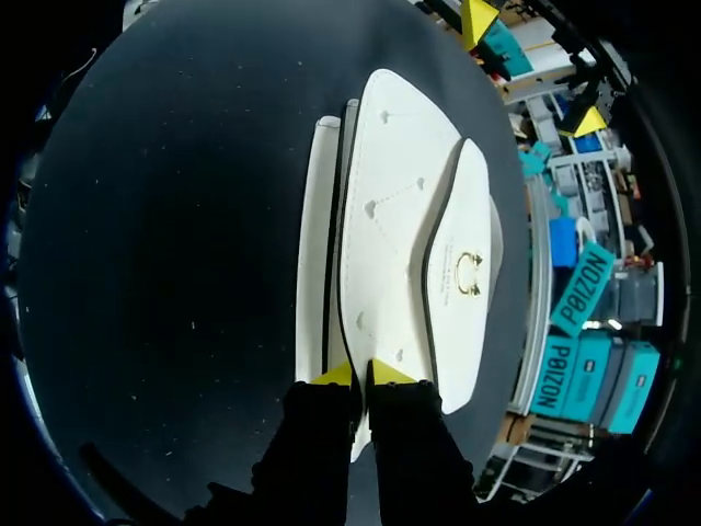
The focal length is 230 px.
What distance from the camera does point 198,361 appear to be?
8.8cm

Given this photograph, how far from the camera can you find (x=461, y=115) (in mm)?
245

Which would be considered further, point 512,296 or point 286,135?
point 512,296

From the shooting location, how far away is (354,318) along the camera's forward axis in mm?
94

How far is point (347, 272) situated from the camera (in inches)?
3.58

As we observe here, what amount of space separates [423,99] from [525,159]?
2.30 m

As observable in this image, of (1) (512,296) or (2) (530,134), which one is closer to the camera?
(1) (512,296)

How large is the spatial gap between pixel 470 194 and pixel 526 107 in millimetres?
3664

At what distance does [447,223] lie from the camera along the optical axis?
0.12 m

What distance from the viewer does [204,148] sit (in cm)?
8.8

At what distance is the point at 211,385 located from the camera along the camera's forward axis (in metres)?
0.09

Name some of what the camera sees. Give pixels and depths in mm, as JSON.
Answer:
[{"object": "small gold clasp", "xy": [468, 273], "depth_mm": 135}, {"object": "bag", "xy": [394, 219], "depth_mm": 105}]

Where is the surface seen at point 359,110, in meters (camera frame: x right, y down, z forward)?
(-0.001, -0.072, 0.085)

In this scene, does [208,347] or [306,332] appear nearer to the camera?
[208,347]

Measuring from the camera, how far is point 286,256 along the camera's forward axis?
118mm

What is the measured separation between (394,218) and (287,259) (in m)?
0.06

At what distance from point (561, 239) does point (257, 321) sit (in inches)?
38.58

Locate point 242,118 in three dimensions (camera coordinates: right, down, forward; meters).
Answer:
(-0.068, -0.087, 0.098)
